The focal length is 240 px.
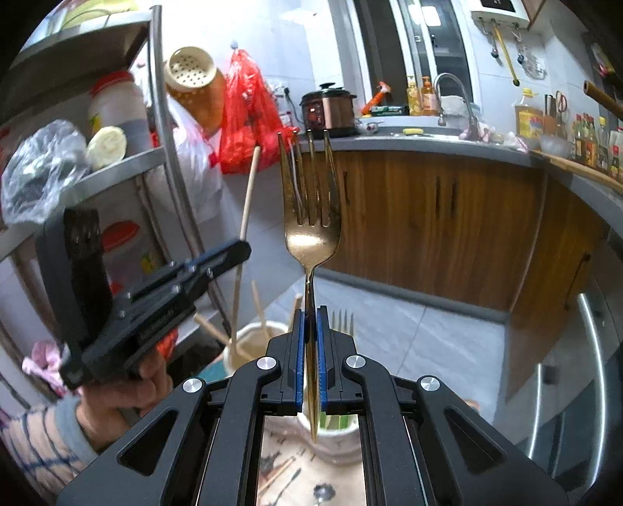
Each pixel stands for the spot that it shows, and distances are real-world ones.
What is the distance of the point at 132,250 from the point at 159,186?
0.20 meters

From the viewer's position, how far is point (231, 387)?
66 mm

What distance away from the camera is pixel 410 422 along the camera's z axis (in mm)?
62

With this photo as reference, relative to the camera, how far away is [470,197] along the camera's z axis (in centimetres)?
73.0

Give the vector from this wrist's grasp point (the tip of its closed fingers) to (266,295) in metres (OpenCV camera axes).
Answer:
(-0.255, 0.172, 1.168)

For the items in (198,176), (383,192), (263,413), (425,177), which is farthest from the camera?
(383,192)

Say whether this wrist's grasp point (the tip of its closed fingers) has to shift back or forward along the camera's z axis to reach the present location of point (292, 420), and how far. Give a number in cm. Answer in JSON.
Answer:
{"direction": "forward", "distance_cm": 8.4}

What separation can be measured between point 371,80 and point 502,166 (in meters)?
1.12

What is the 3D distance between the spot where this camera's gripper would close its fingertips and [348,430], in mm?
132

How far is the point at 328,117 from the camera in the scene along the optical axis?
40.03 inches

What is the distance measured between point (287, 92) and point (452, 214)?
1.02 meters

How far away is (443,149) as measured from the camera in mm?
694

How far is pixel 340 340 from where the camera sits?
9.6 centimetres

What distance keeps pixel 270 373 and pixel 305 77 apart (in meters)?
1.55

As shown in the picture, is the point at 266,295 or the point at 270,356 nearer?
the point at 270,356

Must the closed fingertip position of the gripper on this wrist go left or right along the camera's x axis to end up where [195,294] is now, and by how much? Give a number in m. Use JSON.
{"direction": "left", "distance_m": 0.072}

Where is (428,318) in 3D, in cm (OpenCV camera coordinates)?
(56.0, 29.5, 103.6)

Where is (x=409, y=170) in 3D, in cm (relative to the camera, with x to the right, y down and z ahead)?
(37.4, -33.5, 82.8)

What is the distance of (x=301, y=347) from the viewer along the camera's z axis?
89 millimetres

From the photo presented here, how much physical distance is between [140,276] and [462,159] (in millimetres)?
1124

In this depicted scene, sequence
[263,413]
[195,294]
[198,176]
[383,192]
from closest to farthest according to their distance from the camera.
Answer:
[263,413] < [195,294] < [198,176] < [383,192]

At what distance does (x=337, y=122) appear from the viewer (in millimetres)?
1047

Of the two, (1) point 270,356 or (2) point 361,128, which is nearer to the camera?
(1) point 270,356

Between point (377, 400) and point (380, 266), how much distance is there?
1127 mm

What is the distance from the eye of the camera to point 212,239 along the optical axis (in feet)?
3.13

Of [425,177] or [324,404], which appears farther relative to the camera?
[425,177]

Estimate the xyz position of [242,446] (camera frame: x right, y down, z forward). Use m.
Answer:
(-0.018, 0.047, 0.045)
